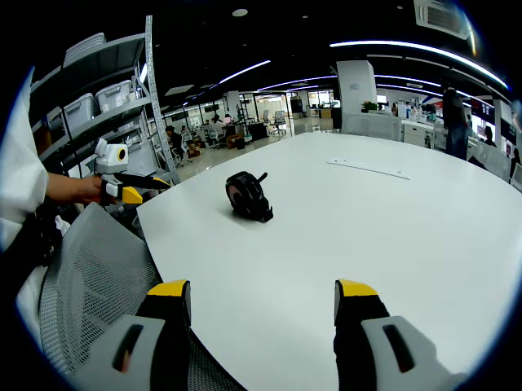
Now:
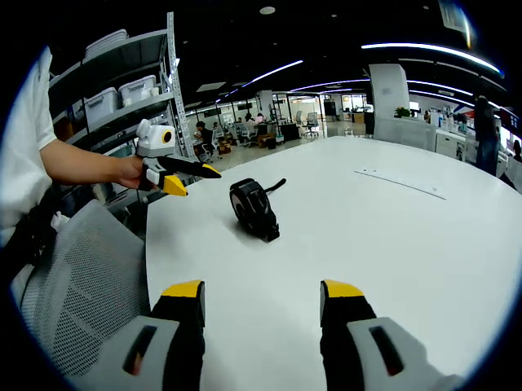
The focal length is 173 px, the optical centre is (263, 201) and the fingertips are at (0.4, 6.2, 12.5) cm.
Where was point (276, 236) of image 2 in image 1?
[271, 217]
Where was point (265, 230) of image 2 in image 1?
[261, 213]
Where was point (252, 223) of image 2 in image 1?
[249, 208]
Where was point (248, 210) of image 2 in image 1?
[246, 197]
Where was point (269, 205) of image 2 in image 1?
[262, 192]
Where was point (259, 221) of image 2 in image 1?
[255, 207]
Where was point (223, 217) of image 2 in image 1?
[219, 208]
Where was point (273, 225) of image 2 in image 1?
[267, 208]
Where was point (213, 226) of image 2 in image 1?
[211, 216]
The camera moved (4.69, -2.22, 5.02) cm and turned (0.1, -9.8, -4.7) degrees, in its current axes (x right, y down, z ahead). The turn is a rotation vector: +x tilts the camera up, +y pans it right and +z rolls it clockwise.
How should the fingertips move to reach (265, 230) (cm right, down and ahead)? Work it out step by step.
Match in image 1: (261, 213)
Lens distortion: small
Corrected for the turn = (261, 213) rotated by (-0.1, 9.8, 4.7) degrees = (290, 214)
Parallax in x = 290 - 265 = 25 px
Pixels from centre = 290 - 263 = 27 px
Depth = (focal length × move right - pixels from centre × move ahead) / parallax = (173 × 4.69 - 27 × 5.02) / 25 = (811.37 - 135.54) / 25 = 675.83 / 25 = 27.0 cm
Right of the camera ≈ 0.2 cm
Down from the camera ≈ 4.7 cm
Offset = (right, down, depth) - fingertips = (0.2, 4.7, 27.0) - (0.4, 6.2, 12.5) = (-0.2, -1.5, 14.5) cm
Between the fingers? no
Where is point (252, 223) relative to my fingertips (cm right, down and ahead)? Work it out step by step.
Match in image 1: (249, 208)
Lens distortion: small
Corrected for the turn = (249, 208) rotated by (-0.1, 9.8, 4.7) degrees = (278, 208)
Parallax in x = 278 - 252 = 26 px
Pixels from centre = 278 - 263 = 15 px
Depth = (focal length × move right - pixels from centre × move ahead) / parallax = (173 × 4.69 - 15 × 5.02) / 26 = (811.37 - 75.3) / 26 = 736.07 / 26 = 28.3 cm
Right of the camera = (x - centre x) × depth / focal length = (252 - 263) × 28.3 / 173 = -1.8 cm
Down from the camera = (y - centre y) × depth / focal length = (223 - 201) × 28.3 / 173 = 3.6 cm
Offset = (right, down, depth) - fingertips = (-1.8, 3.6, 28.3) - (0.4, 6.2, 12.5) = (-2.2, -2.6, 15.8) cm
Between the fingers? no
